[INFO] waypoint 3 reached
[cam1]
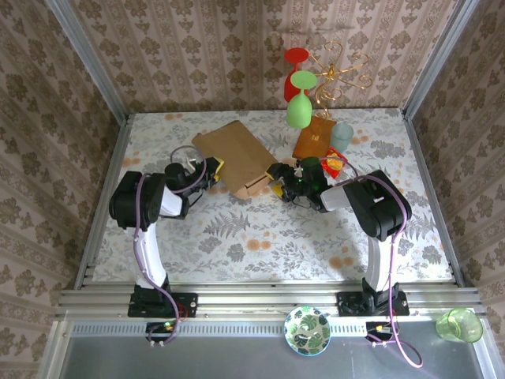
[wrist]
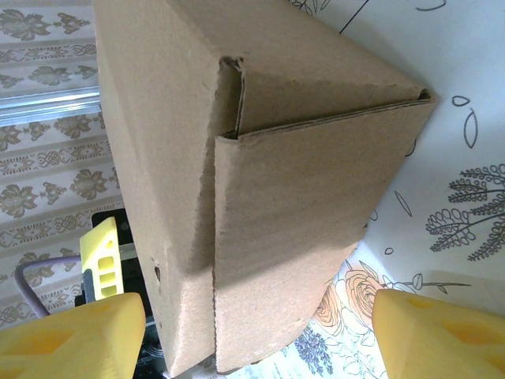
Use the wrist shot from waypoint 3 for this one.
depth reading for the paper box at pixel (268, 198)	6.0 cm
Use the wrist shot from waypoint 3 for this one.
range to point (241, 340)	12.7 cm
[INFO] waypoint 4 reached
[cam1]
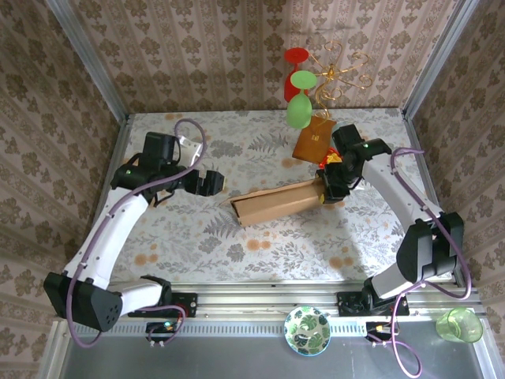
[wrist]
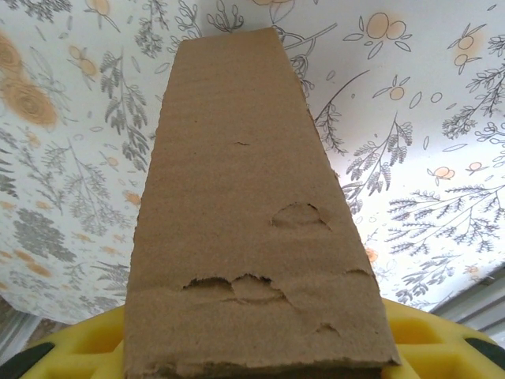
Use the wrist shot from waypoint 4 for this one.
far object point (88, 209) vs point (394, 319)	point (88, 209)
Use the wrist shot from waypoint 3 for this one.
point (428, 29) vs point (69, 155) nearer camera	point (428, 29)
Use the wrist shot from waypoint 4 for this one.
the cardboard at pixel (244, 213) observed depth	7.2 cm
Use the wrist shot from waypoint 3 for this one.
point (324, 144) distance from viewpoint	5.7 cm
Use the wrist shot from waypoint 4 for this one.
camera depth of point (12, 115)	26.3 cm
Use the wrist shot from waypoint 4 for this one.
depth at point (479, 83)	17.3 cm
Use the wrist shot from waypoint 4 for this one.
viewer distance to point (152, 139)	25.2 cm
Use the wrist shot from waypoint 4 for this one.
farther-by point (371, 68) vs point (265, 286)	11.9 cm
